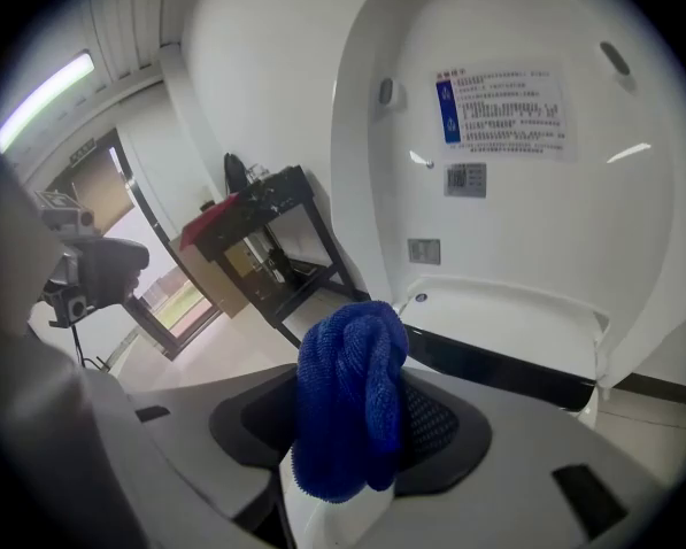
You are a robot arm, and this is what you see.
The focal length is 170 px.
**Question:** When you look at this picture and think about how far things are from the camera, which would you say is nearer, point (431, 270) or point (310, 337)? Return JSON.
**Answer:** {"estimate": "point (310, 337)"}

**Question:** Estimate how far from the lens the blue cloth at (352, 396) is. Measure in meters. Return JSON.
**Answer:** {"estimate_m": 0.075}

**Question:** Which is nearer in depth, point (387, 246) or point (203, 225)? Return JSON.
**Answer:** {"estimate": "point (387, 246)"}

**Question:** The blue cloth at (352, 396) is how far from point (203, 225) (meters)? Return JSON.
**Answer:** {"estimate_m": 0.776}

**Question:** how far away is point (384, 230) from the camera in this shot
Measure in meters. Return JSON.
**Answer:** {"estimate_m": 0.263}

